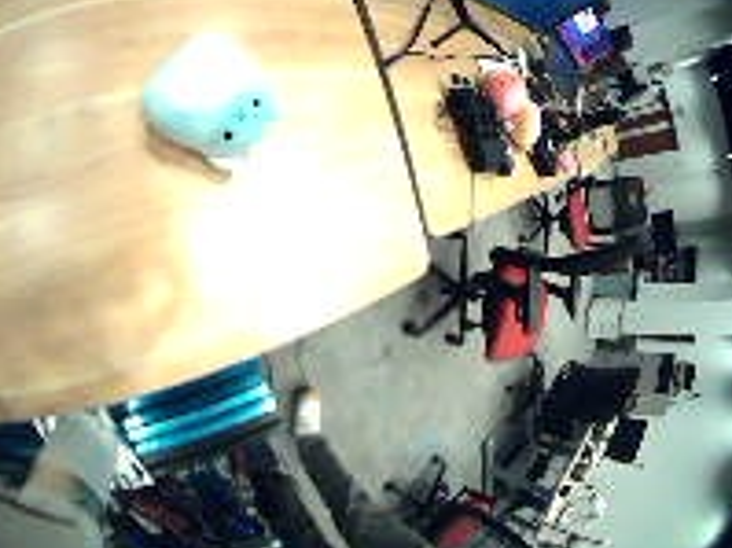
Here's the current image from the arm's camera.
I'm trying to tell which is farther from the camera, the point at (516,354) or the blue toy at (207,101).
The point at (516,354), by depth.

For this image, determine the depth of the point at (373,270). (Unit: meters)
It's 0.384 m away.

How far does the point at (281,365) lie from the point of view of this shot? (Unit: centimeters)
Around 111.3 cm.

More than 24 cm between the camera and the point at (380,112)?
Yes

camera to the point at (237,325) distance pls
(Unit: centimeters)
About 29.2 cm from the camera.

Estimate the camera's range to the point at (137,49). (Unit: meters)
That's 0.176 m.

